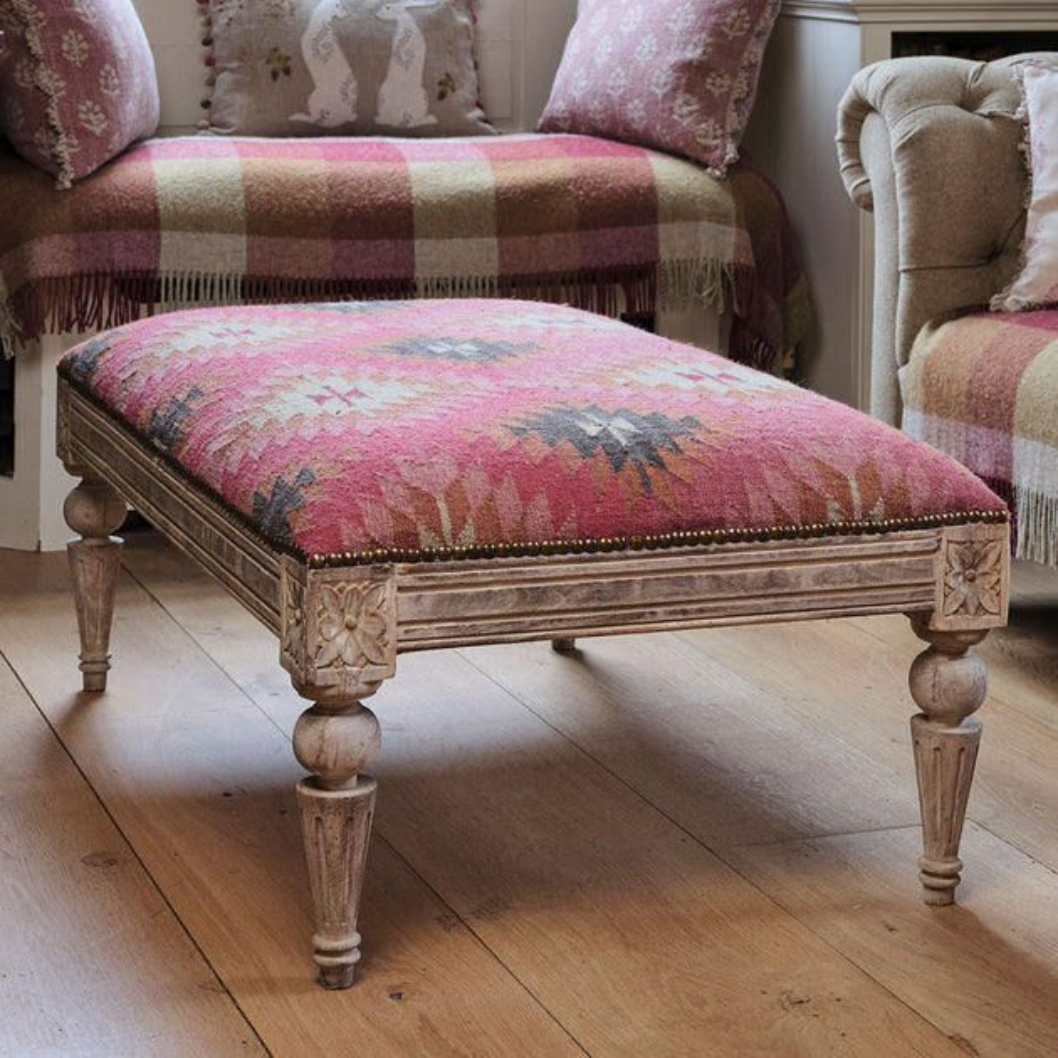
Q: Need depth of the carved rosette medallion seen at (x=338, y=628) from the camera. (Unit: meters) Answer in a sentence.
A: The camera is 2.38 m from the carved rosette medallion seen at (x=338, y=628).
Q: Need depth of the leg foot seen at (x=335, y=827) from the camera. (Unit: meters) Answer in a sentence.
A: The camera is 2.43 m from the leg foot seen at (x=335, y=827).
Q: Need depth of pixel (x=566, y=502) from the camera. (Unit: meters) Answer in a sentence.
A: The camera is 2.46 m from pixel (x=566, y=502).
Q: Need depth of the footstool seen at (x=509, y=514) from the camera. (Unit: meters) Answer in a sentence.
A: The camera is 2.44 m from the footstool seen at (x=509, y=514).
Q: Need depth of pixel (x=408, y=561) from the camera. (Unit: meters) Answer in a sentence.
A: The camera is 2.40 m from pixel (x=408, y=561).
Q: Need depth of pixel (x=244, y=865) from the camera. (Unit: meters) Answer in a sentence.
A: The camera is 2.73 m from pixel (x=244, y=865).
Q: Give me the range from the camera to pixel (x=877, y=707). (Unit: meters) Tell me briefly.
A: 3.21 m, roughly.
